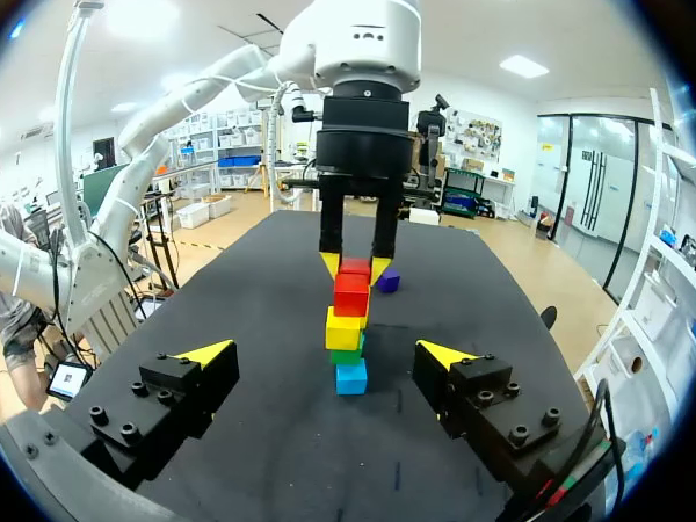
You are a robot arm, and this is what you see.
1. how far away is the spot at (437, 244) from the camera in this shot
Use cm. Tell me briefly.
The spot at (437, 244) lies at roughly 62.3 centimeters from the camera.
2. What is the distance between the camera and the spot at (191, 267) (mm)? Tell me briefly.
In camera coordinates, the spot at (191, 267) has a depth of 1900 millimeters.
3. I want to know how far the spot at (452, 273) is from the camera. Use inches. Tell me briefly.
In camera coordinates, the spot at (452, 273) has a depth of 19.3 inches.
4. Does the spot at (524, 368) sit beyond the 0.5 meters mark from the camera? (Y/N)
N
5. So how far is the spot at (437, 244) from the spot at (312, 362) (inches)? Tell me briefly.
The straight-line distance between the spot at (437, 244) and the spot at (312, 362) is 18.8 inches.
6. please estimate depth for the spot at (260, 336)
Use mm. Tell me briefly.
From the viewpoint of this photo, the spot at (260, 336) is 301 millimeters away.
